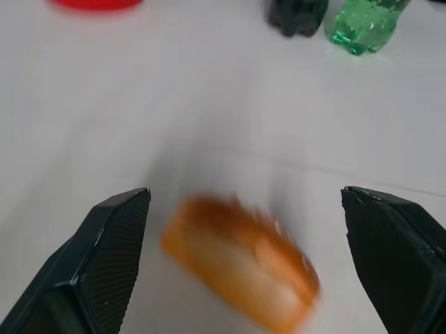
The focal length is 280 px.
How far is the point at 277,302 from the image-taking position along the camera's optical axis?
0.12m

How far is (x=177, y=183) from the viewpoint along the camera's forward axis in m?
0.17

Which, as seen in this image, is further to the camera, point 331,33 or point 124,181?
point 331,33

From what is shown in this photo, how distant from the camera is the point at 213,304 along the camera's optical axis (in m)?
0.13

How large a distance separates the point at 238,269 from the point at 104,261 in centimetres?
7.0

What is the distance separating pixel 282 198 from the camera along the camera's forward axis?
174 mm

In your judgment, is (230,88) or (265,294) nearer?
(265,294)

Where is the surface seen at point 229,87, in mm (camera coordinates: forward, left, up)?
(242, -7, 71)

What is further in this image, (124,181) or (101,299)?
(124,181)

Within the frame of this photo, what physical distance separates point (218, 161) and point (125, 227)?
0.12m

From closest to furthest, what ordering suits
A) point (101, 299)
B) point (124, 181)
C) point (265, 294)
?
point (101, 299) → point (265, 294) → point (124, 181)

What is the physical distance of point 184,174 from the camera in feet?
0.58

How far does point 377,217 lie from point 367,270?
17mm

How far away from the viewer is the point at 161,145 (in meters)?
0.19

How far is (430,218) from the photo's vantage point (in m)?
0.07

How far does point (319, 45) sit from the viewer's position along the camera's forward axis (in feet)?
1.02

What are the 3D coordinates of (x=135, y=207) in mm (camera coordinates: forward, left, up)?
(84, 26, -12)

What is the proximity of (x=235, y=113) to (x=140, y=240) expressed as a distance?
15.5 cm

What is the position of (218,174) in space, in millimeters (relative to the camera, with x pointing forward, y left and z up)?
(182, 1, -4)

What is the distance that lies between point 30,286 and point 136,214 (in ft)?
0.11

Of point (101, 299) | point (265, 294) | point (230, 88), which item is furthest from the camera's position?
point (230, 88)

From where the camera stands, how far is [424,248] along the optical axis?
0.198 ft

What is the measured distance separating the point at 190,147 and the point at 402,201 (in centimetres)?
14.1
